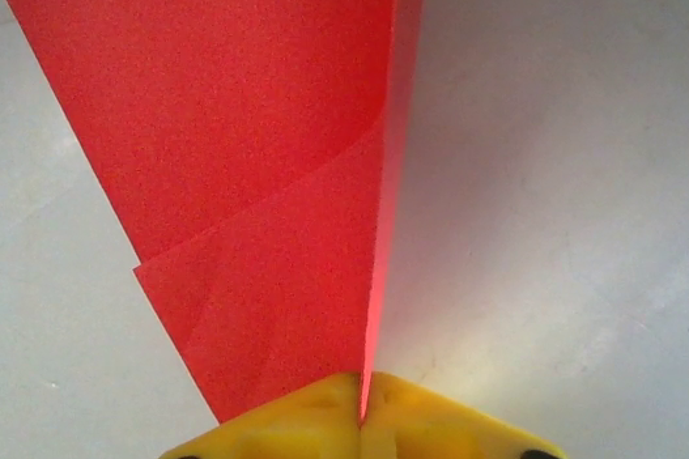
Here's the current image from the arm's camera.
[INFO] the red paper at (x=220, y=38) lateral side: Left.
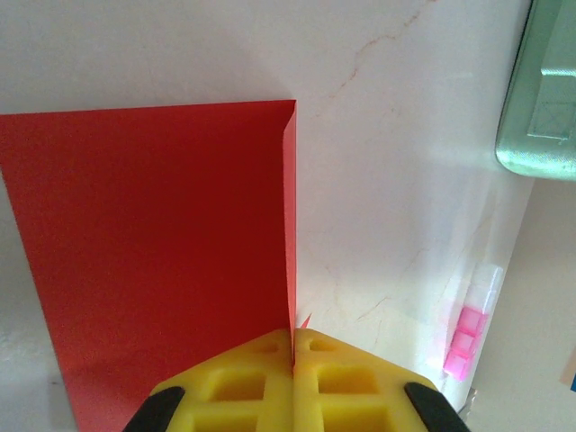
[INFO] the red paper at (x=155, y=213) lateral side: Left.
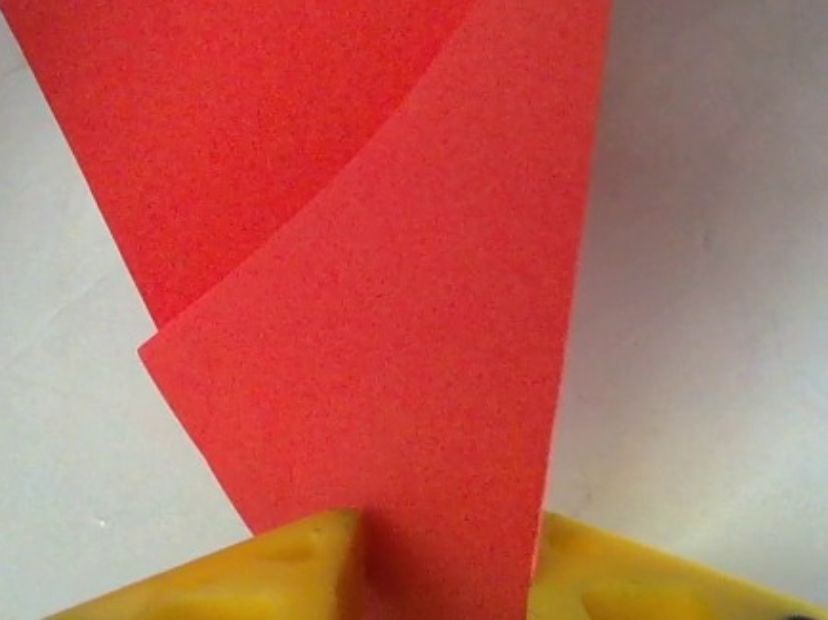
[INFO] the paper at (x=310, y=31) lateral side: Left.
